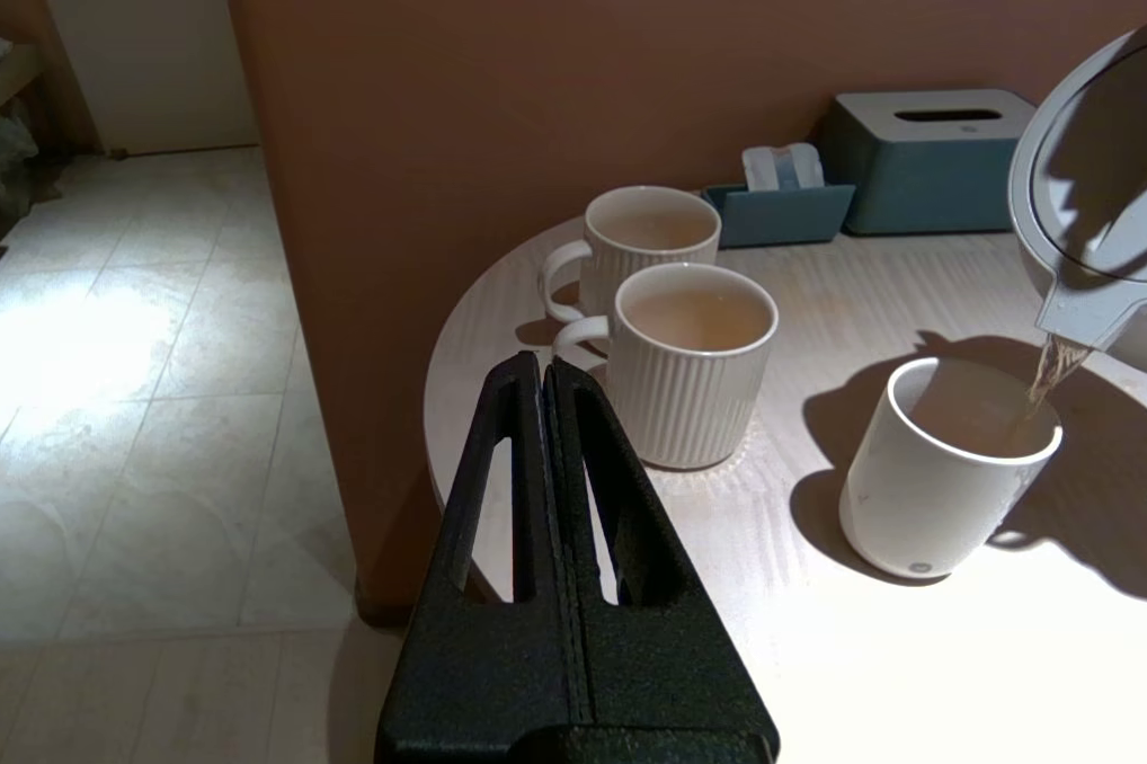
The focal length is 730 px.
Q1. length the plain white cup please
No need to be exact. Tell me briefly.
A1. 0.12 m, roughly.

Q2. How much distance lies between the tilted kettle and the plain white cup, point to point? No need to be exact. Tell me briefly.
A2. About 0.14 m apart.

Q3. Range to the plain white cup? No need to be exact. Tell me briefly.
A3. Around 0.33 m.

